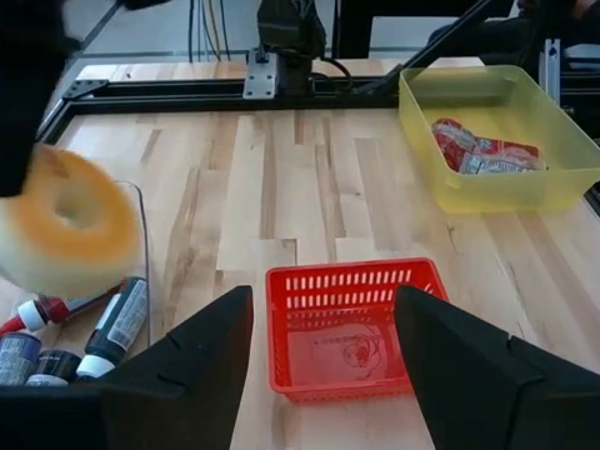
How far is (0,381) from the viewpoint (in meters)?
0.307

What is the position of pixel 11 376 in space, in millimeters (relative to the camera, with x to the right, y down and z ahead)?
(-230, 121, 312)

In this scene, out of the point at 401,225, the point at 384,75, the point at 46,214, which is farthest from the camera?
the point at 384,75

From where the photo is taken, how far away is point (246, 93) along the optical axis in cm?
65.3

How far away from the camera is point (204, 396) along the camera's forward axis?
6.4 centimetres

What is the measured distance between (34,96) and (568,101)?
0.759 meters

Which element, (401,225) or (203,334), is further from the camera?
(401,225)

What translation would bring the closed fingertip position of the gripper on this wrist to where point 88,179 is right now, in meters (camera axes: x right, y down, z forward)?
(-0.117, -0.044, 0.096)

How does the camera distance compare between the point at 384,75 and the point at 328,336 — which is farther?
the point at 384,75

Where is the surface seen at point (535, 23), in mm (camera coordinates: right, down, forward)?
(344, -295, 597)

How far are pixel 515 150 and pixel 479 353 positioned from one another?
557 mm

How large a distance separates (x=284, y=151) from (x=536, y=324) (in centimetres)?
37.1

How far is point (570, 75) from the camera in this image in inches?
27.02

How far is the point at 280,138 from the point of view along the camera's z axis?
1.980 feet

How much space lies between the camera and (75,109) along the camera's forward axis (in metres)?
0.645

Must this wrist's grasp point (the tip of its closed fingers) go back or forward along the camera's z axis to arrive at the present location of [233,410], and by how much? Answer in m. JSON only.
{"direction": "back", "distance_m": 0.025}

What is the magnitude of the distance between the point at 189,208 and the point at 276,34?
0.906 feet

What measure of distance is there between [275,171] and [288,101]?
0.162m

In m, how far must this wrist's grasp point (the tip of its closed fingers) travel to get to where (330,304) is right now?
0.284

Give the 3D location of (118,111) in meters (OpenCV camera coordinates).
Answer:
(-0.298, -0.185, 0.652)

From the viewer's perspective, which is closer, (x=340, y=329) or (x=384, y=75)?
(x=340, y=329)

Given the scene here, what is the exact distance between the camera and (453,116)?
0.648 metres

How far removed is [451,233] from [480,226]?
0.037m

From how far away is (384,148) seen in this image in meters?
0.586

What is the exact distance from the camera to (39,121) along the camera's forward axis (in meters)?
0.184

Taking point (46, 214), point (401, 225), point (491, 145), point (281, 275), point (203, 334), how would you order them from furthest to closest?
point (491, 145) → point (401, 225) → point (281, 275) → point (46, 214) → point (203, 334)

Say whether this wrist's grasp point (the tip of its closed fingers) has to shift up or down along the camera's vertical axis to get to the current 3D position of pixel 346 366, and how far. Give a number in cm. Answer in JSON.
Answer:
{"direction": "down", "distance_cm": 10.5}
